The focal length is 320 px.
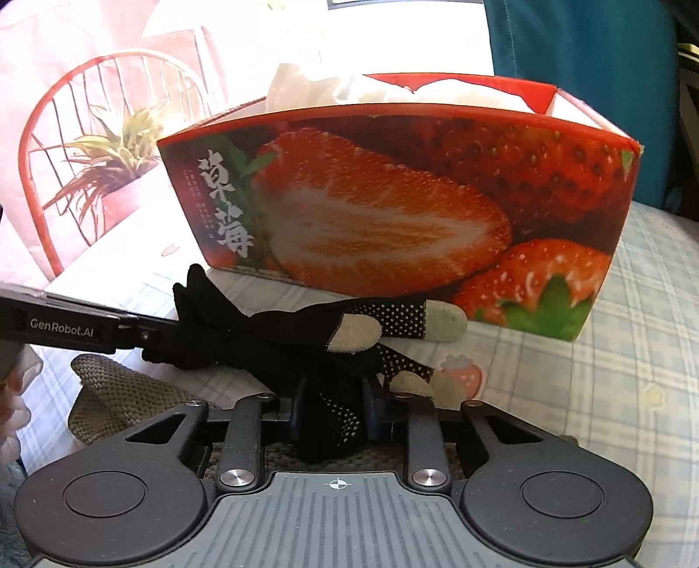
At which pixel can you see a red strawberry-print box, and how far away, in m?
[393,210], 0.165 m

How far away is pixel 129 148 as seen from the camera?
44.6cm

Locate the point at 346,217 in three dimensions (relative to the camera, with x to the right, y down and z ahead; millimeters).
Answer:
(7, -50, 182)

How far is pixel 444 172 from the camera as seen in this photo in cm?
13.7

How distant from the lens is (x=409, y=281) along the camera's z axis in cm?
19.5

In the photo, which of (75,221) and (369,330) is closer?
(369,330)

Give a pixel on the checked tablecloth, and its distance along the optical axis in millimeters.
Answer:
(590, 372), 148 millimeters

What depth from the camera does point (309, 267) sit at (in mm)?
227

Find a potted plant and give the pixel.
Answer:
(105, 157)

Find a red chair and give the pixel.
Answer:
(53, 131)

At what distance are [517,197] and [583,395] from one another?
11.6cm

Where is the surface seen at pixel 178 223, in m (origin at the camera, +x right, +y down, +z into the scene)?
(-0.208, -0.110, 0.391)

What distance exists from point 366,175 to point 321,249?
0.213ft

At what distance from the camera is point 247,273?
0.882 ft

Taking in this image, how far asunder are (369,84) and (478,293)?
0.233 m

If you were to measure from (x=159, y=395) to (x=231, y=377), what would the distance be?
0.049 meters

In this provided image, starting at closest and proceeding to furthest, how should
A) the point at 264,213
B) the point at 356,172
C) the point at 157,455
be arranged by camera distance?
the point at 157,455 → the point at 356,172 → the point at 264,213

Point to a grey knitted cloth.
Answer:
(114, 393)

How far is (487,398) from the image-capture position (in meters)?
0.157

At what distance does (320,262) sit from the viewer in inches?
8.61

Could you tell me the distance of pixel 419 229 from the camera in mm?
165

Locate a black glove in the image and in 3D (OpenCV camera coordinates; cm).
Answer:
(284,332), at (-2.7, 1.5, 17.7)

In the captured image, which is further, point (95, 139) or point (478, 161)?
point (95, 139)
